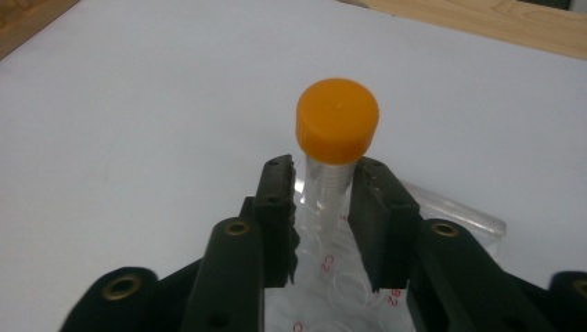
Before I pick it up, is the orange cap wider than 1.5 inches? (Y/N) N
